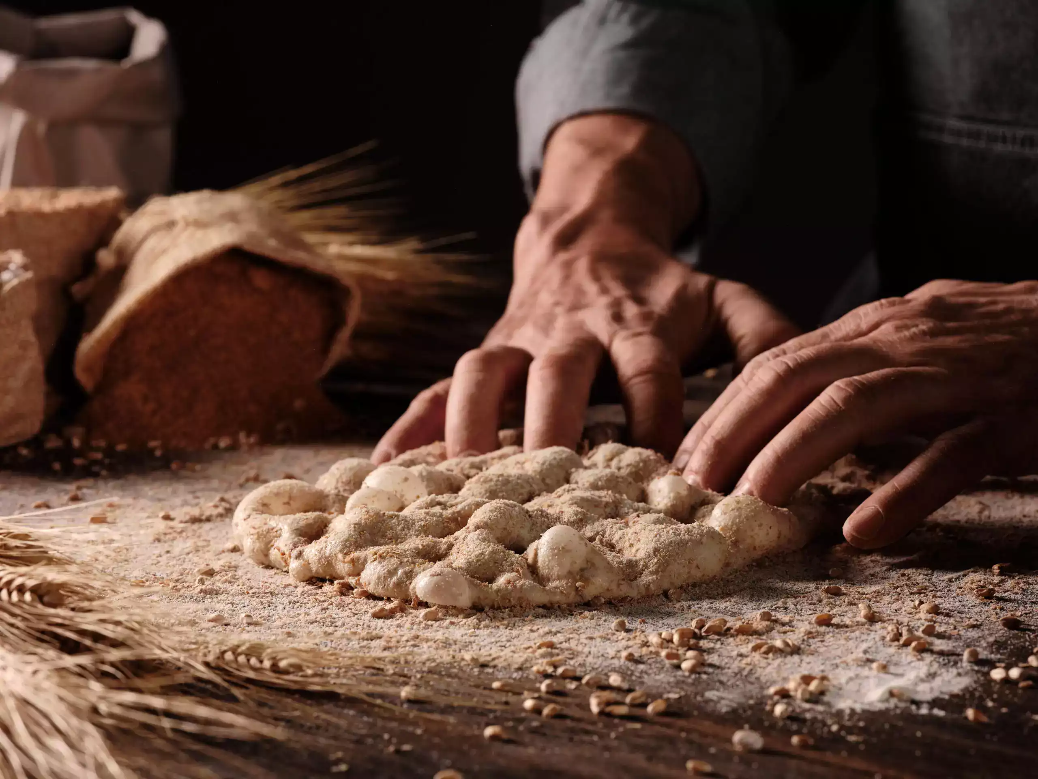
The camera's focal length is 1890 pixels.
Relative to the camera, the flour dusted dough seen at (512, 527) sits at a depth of 810 millimeters.
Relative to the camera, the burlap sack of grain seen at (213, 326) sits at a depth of 1072 millimeters.
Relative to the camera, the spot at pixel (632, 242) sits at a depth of 1058 millimeters.
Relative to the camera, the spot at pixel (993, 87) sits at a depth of 1070 millimeters.
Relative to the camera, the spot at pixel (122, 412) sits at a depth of 1060 millimeters.
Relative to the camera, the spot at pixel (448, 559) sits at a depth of 795 millimeters.
